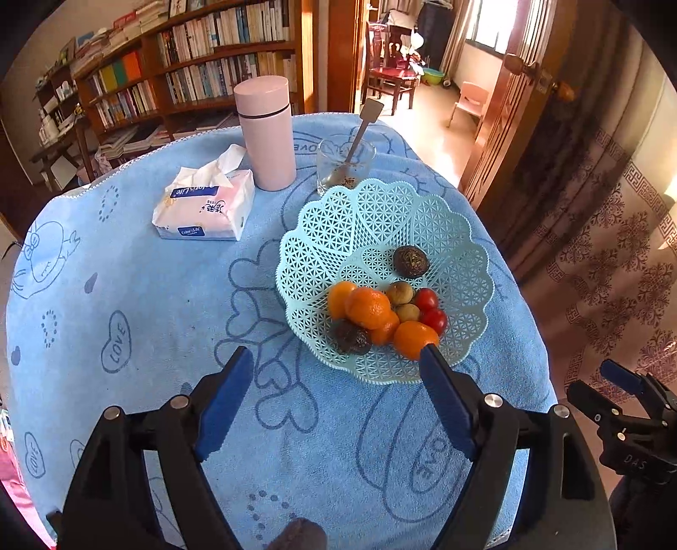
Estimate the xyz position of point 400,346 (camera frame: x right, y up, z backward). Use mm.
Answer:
(57, -59, -217)

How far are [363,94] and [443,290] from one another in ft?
8.544

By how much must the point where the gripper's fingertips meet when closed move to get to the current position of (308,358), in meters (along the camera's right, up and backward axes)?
(-0.027, -0.042, -0.116)

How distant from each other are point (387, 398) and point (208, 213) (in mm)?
281

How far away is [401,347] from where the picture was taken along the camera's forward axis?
0.218 m

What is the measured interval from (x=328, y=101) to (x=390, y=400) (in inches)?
52.75

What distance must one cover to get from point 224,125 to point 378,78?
2.028 metres

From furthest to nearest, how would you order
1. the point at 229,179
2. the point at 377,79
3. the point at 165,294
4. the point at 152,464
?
the point at 377,79, the point at 229,179, the point at 165,294, the point at 152,464

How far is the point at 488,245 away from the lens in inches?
11.49

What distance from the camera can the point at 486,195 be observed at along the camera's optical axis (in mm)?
604

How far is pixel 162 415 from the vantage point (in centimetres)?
6.2

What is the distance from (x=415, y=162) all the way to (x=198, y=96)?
4.131 feet

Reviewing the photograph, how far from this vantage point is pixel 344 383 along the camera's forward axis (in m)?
0.237

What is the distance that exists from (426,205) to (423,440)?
255 millimetres

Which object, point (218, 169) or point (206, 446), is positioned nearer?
point (206, 446)

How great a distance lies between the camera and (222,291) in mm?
275

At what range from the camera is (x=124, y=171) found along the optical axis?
34.3cm

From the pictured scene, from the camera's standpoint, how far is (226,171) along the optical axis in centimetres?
30.2

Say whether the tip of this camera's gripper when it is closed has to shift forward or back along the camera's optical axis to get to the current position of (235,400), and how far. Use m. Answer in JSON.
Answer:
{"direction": "back", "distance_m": 0.040}

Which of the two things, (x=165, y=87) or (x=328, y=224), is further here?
(x=165, y=87)

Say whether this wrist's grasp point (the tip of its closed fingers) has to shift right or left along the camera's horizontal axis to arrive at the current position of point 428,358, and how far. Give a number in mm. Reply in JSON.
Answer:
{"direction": "right", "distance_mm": 40}

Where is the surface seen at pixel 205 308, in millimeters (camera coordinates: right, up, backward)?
(-145, -33, -265)

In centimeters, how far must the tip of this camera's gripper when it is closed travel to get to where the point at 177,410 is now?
8.3

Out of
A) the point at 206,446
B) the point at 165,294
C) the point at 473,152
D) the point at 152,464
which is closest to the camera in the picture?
the point at 206,446

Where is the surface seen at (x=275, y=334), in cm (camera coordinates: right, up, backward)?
(-6.2, -5.6, -25.7)

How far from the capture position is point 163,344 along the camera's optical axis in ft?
0.794

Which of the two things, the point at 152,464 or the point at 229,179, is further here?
the point at 229,179
